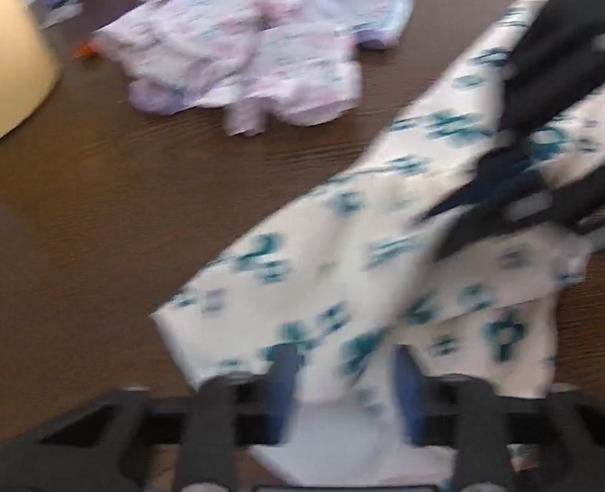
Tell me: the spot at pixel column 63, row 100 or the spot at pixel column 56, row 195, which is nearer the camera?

The spot at pixel column 56, row 195.

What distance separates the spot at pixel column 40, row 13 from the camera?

About 566 mm.

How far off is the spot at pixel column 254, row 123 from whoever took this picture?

About 315 mm.

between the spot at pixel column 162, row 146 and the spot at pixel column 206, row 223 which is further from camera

The spot at pixel column 162, row 146.

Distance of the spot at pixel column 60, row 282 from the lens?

About 285 mm.

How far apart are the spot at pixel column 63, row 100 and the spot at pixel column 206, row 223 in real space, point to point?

About 247 mm.

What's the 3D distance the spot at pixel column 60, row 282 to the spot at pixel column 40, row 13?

About 514 mm.

